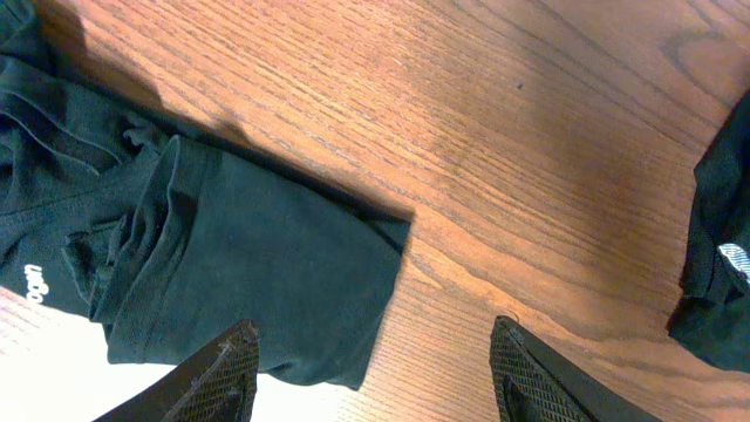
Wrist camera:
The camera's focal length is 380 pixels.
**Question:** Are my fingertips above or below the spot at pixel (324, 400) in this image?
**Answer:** above

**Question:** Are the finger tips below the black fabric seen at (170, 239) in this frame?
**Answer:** yes

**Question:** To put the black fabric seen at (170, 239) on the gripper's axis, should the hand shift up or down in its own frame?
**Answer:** down

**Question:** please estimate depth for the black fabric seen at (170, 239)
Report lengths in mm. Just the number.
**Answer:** 227

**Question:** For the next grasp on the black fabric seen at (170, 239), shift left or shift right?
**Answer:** left

